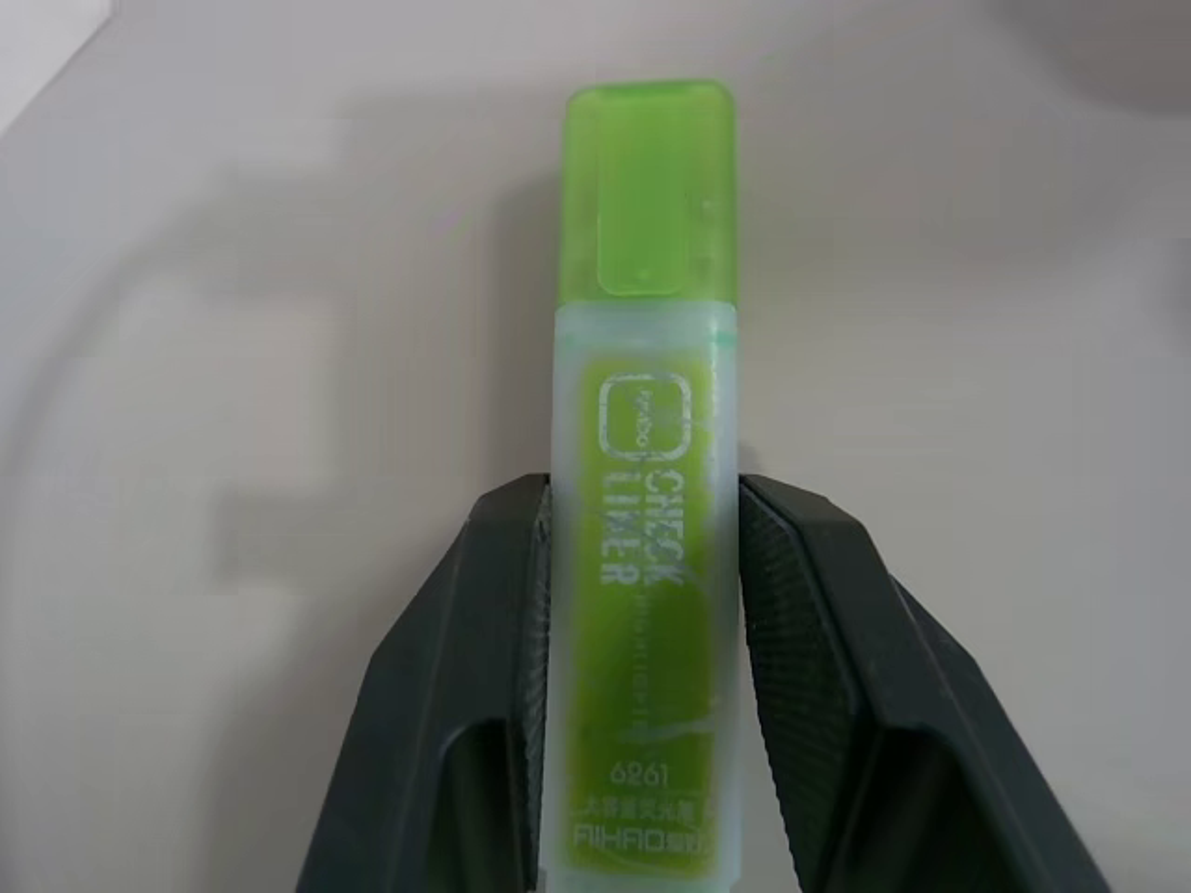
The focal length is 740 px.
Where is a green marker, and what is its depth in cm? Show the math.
Position in the image: (642, 791)
Endpoints: (553, 487), (736, 487)
Size in pixels = 736 − 553 = 183 px
Real size ≈ 2.2 cm
Distance from the camera = focal length × real size / size in pixels = 740 × 2.2 / 183 = 8.9 cm
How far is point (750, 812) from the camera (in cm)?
8.9
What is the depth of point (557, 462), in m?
0.093
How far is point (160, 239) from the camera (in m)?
0.126
